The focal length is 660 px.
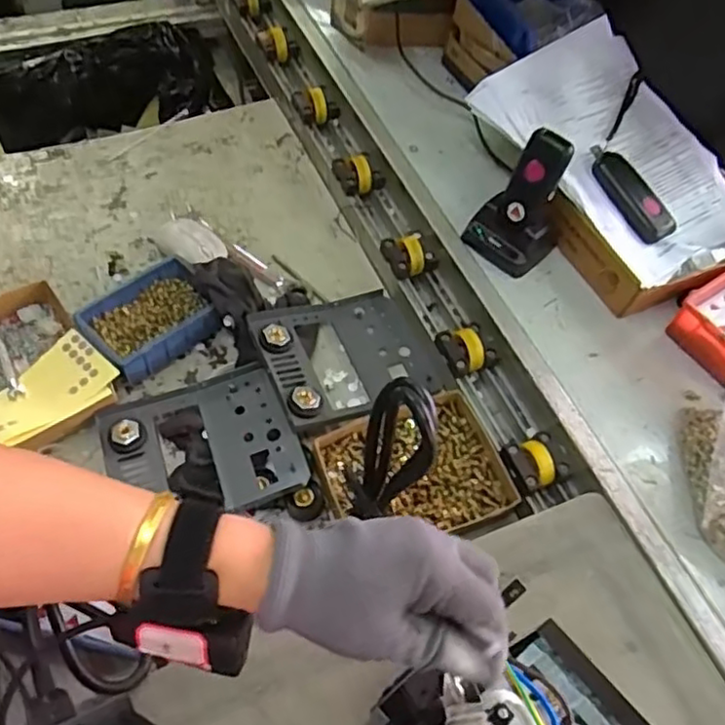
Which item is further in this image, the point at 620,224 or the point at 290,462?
the point at 620,224

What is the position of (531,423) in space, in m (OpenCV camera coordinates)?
(0.176, 0.064, 0.693)

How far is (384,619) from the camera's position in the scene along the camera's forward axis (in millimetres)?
298

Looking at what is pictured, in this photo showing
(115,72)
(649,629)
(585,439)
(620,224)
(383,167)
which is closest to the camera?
(649,629)

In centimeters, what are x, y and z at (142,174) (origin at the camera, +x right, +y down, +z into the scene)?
(-29.6, -25.2, 88.6)

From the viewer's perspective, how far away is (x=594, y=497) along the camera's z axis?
2.008 ft

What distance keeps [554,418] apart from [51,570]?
0.520 metres

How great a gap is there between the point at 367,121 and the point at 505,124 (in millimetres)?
199

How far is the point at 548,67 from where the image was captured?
80.6cm

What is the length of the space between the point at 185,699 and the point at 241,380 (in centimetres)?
31.8

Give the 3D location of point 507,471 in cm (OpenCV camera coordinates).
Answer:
(14.5, 10.9, 66.3)

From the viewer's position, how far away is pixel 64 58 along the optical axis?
39.29 inches

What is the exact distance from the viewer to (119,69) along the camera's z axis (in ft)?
3.337

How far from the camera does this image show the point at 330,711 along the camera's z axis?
494 mm

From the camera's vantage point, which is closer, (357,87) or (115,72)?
(357,87)

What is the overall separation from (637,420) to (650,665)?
230 millimetres

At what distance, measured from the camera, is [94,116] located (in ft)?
3.566

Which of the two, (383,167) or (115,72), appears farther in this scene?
(115,72)

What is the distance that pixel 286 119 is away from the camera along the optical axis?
0.940 metres

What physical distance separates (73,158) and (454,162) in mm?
507

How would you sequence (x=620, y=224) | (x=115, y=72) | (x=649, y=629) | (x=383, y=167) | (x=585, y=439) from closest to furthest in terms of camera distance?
1. (x=649, y=629)
2. (x=585, y=439)
3. (x=620, y=224)
4. (x=383, y=167)
5. (x=115, y=72)

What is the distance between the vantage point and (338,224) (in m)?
0.866

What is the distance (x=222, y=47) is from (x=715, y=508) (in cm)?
105.0
